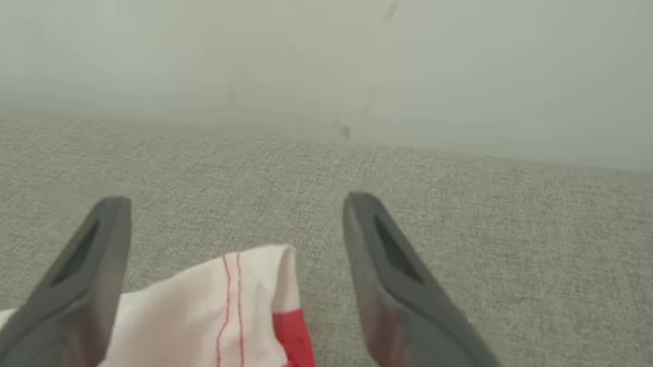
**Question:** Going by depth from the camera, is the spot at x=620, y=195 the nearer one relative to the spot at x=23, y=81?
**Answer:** Yes.

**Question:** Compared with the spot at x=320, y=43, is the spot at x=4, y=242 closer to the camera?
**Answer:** Yes.

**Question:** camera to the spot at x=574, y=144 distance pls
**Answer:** 384 mm.

